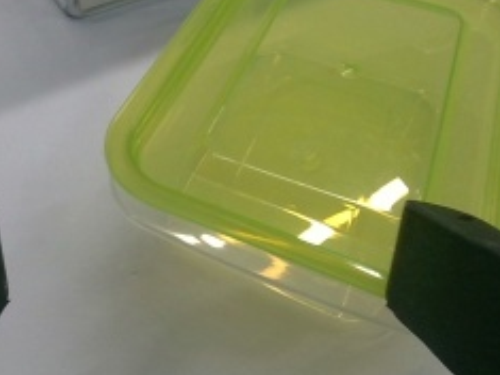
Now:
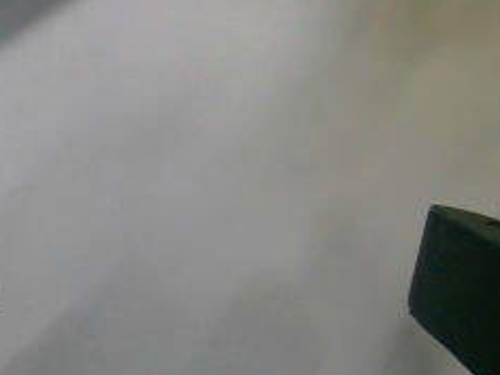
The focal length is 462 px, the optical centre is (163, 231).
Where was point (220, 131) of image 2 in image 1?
[358, 134]
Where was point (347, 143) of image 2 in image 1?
[454, 165]
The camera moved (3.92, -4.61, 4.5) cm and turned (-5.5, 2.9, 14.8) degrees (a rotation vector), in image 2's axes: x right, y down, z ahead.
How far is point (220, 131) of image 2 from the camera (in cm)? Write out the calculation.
In image 1: (358, 134)
Lens distortion: small
Corrected for the turn = (358, 134) rotated by (5.5, -2.9, -14.8) degrees = (300, 45)
Disparity in y = 45 - 131 = -86 px
Pixels from centre = 45 - 231 = -186 px
Depth = (focal length × move down - pixels from centre × move ahead) / disparity = (462 × (-4.61) - (-186) × 4.5) / (-86) = (-2129.82 - (-837)) / (-86) = -1292.82 / (-86) = 15.0 cm
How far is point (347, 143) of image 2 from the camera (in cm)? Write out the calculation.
In image 1: (454, 165)
Lens distortion: small
Corrected for the turn = (454, 165) rotated by (5.5, -2.9, -14.8) degrees = (398, 52)
Disparity in y = 52 - 143 = -91 px
Pixels from centre = 52 - 231 = -179 px
Depth = (focal length × move down - pixels from centre × move ahead) / disparity = (462 × (-4.61) - (-179) × 4.5) / (-91) = (-2129.82 - (-805.5)) / (-91) = -1324.32 / (-91) = 14.6 cm
